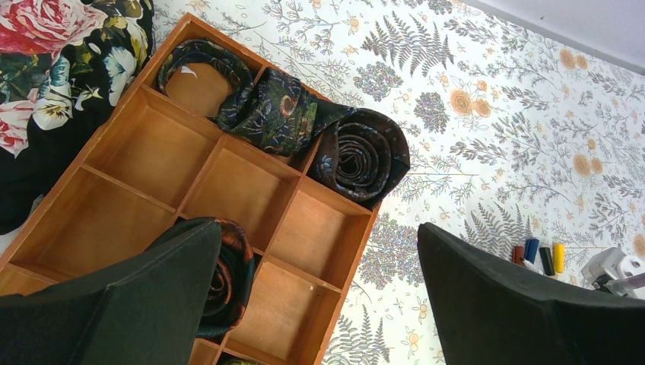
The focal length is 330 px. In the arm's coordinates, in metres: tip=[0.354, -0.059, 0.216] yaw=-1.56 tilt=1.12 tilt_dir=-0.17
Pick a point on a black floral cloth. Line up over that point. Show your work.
Black floral cloth: at (74, 42)
Where the gripper would land: (251, 244)
Gap right in the picture ~ -0.149 m
Gap up in the picture ~ 0.143 m
Picture right, in the arm's axes = (cos(yaw), sin(yaw)) = (cos(-1.56), sin(-1.56)) = (0.011, -1.000)
Picture up, in the arm's axes = (-sin(yaw), cos(yaw)) = (1.000, 0.011)
Move = gap right * picture right + gap up * picture up = -0.149 * (0.011, -1.000) + 0.143 * (1.000, 0.011) = (0.141, 0.151) m
Target = tip + move = (0.354, -0.059) + (0.141, 0.151) = (0.495, 0.092) m
Length of the move = sqrt(0.141**2 + 0.151**2) = 0.207 m
Lined up already (within 0.02 m)? 0.207 >= 0.02, so no
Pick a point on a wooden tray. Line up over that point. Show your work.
Wooden tray: at (160, 170)
Where the gripper would land: (251, 244)
Gap right in the picture ~ -0.091 m
Gap up in the picture ~ 0.069 m
Picture right, in the arm's axes = (cos(yaw), sin(yaw)) = (cos(-1.56), sin(-1.56)) = (0.011, -1.000)
Picture up, in the arm's axes = (-sin(yaw), cos(yaw)) = (1.000, 0.011)
Move = gap right * picture right + gap up * picture up = -0.091 * (0.011, -1.000) + 0.069 * (1.000, 0.011) = (0.068, 0.092) m
Target = tip + move = (0.354, -0.059) + (0.068, 0.092) = (0.422, 0.033) m
Length of the move = sqrt(0.068**2 + 0.092**2) = 0.114 m
Lined up already (within 0.02 m)? 0.114 >= 0.02, so no
